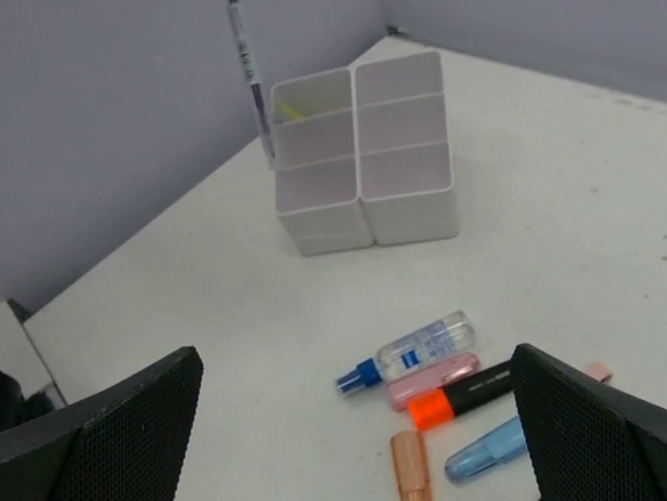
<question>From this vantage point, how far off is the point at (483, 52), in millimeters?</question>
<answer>It's about 804 millimeters away.</answer>
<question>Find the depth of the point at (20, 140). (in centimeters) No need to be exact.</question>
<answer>65 centimeters.</answer>
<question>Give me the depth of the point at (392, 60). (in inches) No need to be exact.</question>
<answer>It's 22 inches away.</answer>
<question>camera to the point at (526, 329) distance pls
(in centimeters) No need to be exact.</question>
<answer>It's roughly 46 centimeters from the lens.</answer>
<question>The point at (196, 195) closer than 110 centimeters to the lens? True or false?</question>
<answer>True.</answer>
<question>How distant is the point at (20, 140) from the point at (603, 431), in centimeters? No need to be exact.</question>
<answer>Best guess: 72 centimeters.</answer>
